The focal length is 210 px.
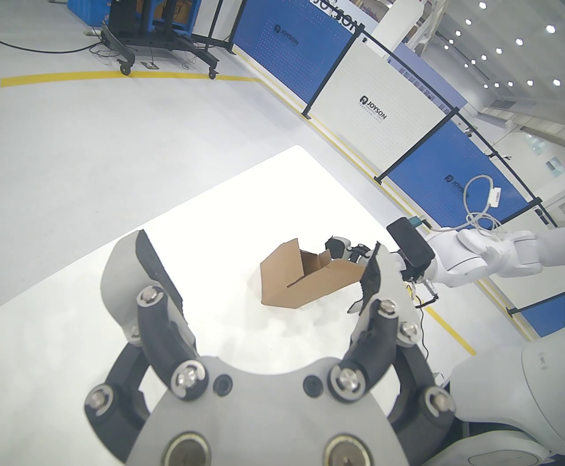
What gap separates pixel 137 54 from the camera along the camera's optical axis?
5.795 ft

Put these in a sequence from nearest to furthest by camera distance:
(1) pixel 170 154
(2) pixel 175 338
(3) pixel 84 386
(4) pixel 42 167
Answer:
(2) pixel 175 338 → (3) pixel 84 386 → (4) pixel 42 167 → (1) pixel 170 154

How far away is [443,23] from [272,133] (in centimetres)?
437.2

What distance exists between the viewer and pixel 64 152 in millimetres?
965

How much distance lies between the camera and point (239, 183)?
0.513 metres

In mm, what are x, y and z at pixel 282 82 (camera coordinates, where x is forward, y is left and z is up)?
(2987, -184, 2246)

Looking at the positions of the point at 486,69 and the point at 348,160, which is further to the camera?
the point at 486,69

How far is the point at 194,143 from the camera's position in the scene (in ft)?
4.913

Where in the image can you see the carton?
[304, 275]

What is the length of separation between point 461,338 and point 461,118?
2379mm

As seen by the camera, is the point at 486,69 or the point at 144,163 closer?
the point at 144,163

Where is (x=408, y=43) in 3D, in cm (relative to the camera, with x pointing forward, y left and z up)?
(322.8, -230.1, 323.5)

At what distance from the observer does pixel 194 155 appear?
1427mm

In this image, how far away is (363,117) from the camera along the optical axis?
106.50 inches

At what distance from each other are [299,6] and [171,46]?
174.8cm

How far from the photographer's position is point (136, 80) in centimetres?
155.9

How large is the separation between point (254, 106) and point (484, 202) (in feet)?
9.970

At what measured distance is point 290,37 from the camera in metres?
2.637
